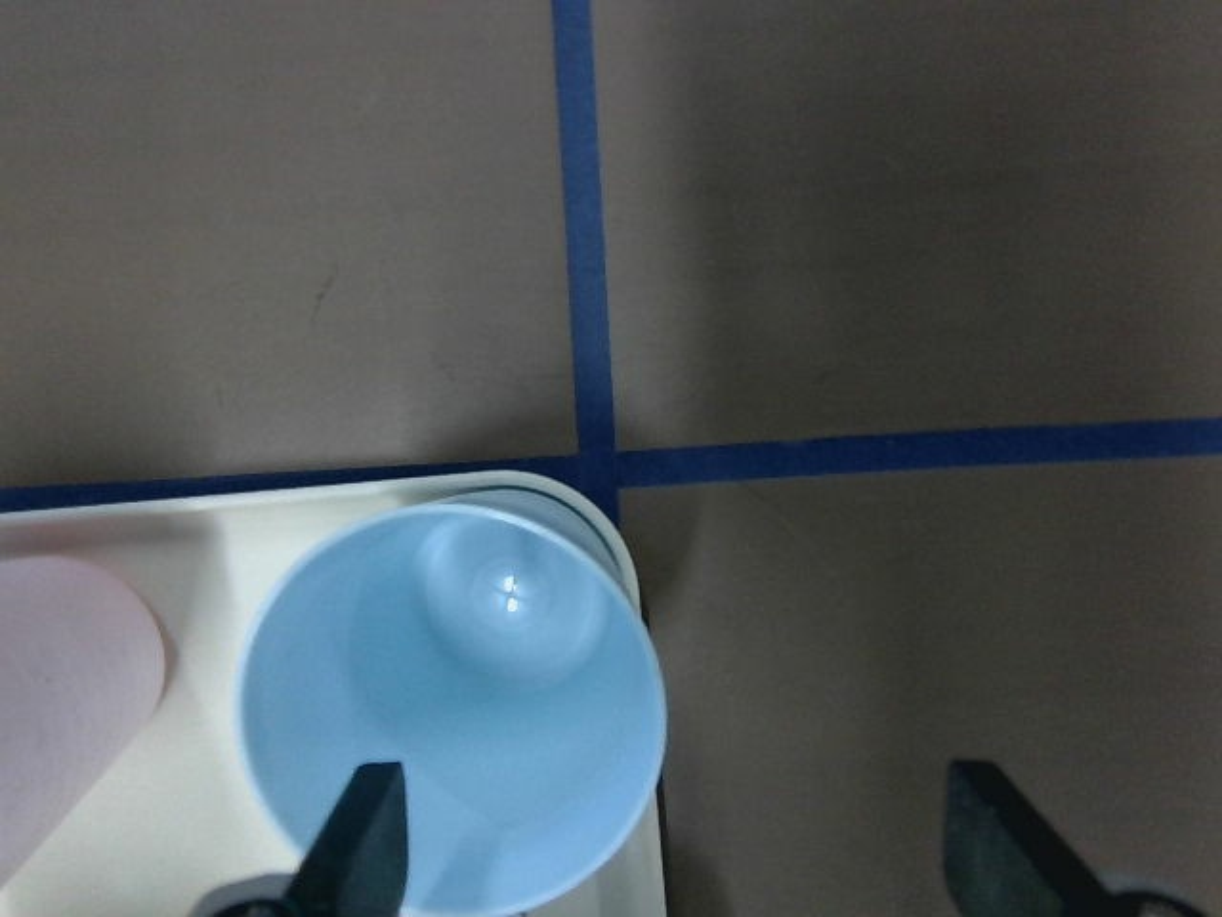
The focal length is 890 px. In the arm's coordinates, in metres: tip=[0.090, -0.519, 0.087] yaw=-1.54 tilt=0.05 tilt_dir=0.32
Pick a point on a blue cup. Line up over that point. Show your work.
Blue cup: at (461, 639)
Going straight down, the gripper lands at: (667, 649)
Offset right in the image ≈ -0.056 m
Offset up in the image ≈ 0.005 m
Image right, in the arm's axes = (cos(yaw), sin(yaw)) = (cos(-1.54), sin(-1.54)) = (0.031, -1.000)
Image up, in the arm's axes = (-sin(yaw), cos(yaw)) = (1.000, 0.031)
Move = offset right × image right + offset up × image up = -0.056 × (0.031, -1.000) + 0.005 × (1.000, 0.031) = (0.003, 0.056) m
Goal = tip + move = (0.090, -0.519) + (0.003, 0.056) = (0.093, -0.463) m
Distance to move = √(0.003² + 0.056²) = 0.056 m
Lined up before moving (within 0.02 m)? 0.056 ≥ 0.02, so no
